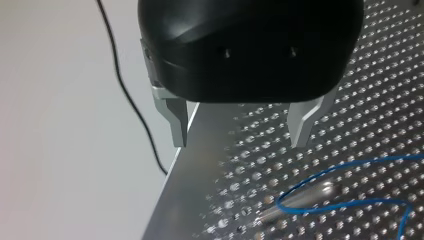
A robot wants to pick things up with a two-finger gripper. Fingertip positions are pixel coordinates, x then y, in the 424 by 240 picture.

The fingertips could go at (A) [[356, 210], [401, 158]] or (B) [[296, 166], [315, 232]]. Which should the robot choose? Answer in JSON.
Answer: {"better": "B", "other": "misses"}

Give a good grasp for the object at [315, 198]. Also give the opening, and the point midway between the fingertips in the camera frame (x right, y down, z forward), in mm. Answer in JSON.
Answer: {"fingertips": [[298, 175], [323, 221]], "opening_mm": 34, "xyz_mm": [66, 47, 210]}

